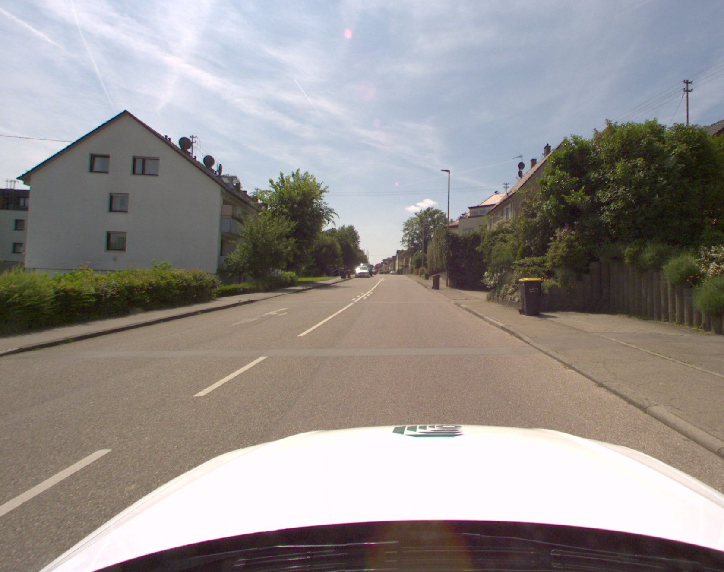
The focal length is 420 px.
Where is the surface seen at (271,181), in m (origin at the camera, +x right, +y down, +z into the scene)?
(-7.22, -8.65, 35.96)

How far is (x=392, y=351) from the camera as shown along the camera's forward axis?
777 cm

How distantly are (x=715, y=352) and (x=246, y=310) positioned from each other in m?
13.8

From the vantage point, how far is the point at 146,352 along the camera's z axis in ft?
28.3

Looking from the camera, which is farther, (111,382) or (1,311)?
(1,311)

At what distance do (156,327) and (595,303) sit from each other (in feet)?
41.3

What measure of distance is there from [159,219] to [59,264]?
7001 millimetres

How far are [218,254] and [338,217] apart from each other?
10015 millimetres

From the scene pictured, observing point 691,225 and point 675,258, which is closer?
point 675,258

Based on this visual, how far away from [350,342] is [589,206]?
31.3 ft

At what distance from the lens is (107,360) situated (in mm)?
7998

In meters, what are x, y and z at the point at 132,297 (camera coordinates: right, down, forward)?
(-6.87, 0.32, 14.07)

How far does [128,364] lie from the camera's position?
25.0 feet

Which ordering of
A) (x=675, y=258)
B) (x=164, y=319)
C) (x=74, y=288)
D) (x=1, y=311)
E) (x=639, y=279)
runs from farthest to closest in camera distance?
(x=164, y=319) → (x=74, y=288) → (x=639, y=279) → (x=1, y=311) → (x=675, y=258)

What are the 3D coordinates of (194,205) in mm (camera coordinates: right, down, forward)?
(-11375, -5621, 31055)

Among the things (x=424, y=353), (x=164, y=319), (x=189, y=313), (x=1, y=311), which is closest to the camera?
(x=424, y=353)

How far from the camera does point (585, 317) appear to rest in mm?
10954

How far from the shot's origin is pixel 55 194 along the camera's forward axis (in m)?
31.4

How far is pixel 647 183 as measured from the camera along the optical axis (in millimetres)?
10653

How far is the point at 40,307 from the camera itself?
10.9 meters

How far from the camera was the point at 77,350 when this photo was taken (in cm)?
905

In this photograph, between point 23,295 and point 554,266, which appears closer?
point 23,295

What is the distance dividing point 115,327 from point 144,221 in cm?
2209
